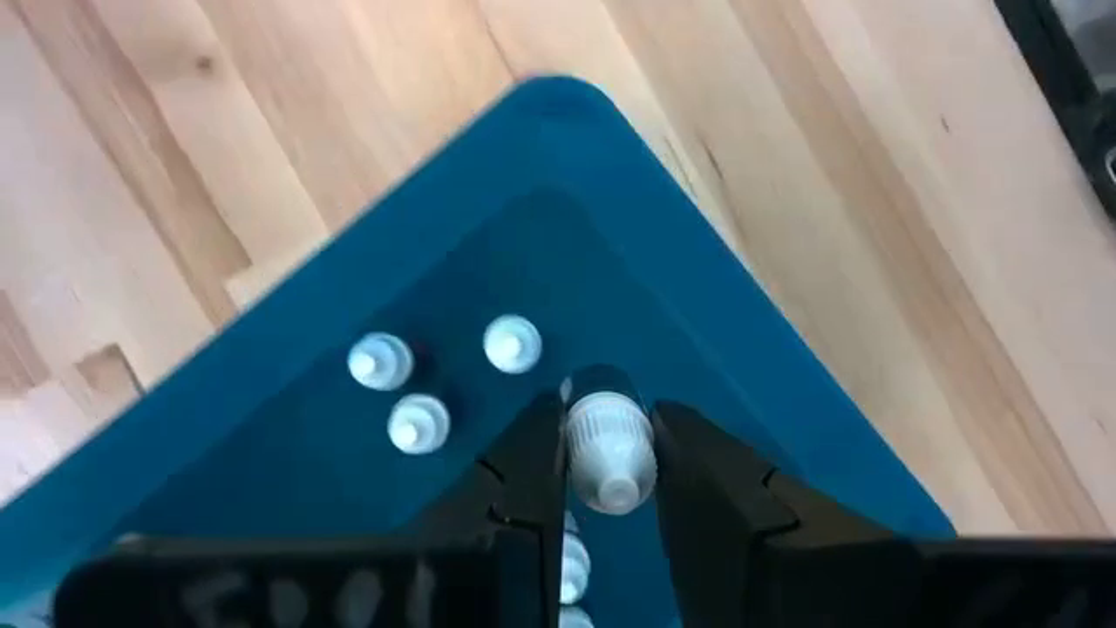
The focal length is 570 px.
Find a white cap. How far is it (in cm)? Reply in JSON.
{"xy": [605, 426], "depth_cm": 9.1}
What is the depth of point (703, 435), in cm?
8.5
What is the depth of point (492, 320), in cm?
21.2
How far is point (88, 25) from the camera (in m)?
0.203
